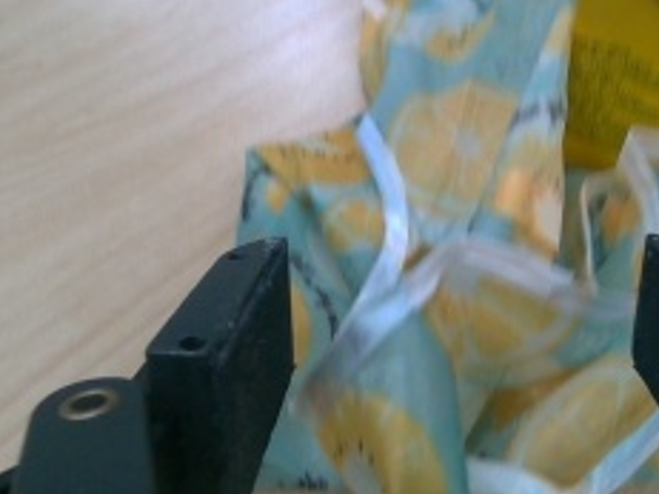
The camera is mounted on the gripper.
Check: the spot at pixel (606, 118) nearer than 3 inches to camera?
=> no
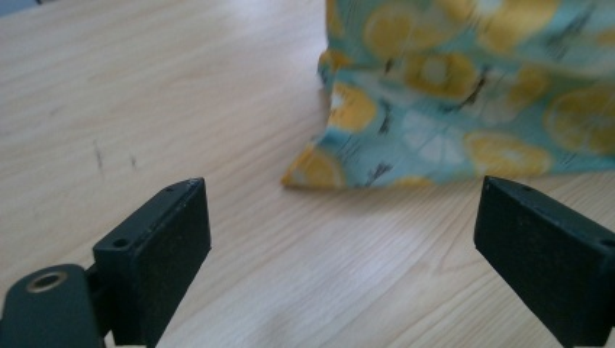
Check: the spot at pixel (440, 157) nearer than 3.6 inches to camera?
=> no
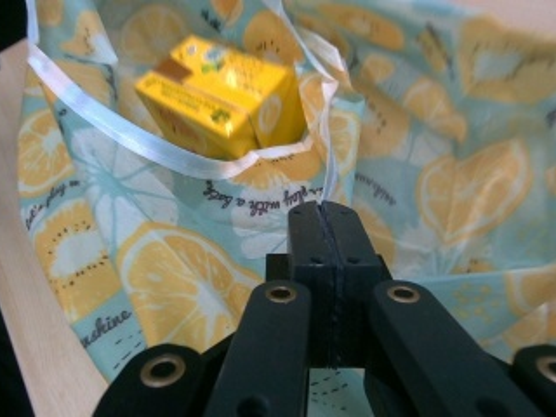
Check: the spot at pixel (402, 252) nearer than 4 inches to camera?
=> no
